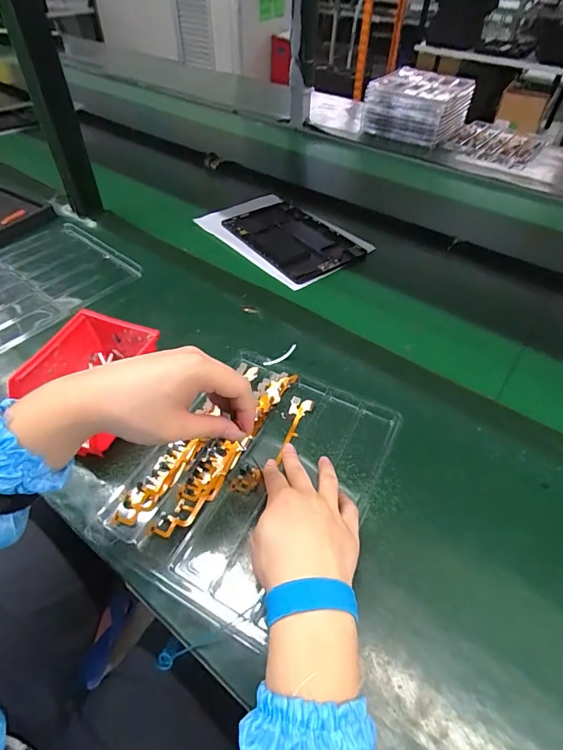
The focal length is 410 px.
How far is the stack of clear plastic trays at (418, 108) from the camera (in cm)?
116.9
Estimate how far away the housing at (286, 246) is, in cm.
72.7
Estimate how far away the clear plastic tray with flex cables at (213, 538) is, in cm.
42.4
